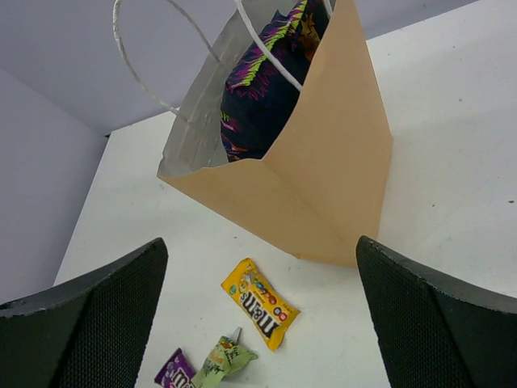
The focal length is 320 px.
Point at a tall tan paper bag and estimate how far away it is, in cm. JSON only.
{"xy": [311, 197], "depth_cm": 26.9}
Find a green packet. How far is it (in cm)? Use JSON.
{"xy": [229, 356], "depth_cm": 42.6}
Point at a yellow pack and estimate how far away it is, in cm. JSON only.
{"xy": [248, 287], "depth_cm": 47.2}
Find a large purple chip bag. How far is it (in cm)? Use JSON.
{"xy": [176, 373], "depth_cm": 46.9}
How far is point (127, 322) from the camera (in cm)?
10.4
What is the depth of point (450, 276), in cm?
9.4
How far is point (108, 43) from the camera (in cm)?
68.9
